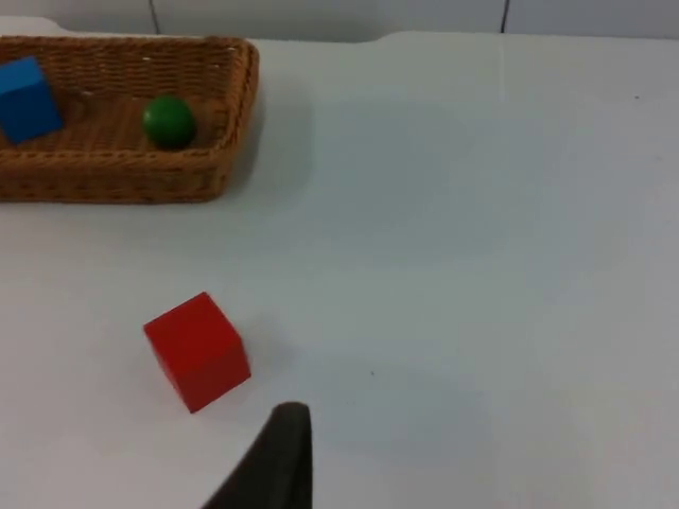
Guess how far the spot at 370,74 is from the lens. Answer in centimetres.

~67.9 centimetres.

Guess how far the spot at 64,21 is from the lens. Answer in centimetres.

~76.5 centimetres.

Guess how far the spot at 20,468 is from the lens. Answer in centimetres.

~40.9 centimetres.

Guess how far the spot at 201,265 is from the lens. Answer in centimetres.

~51.4 centimetres.

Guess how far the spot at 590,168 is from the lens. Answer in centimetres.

~57.8 centimetres.

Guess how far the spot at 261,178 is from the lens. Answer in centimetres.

~57.8 centimetres.

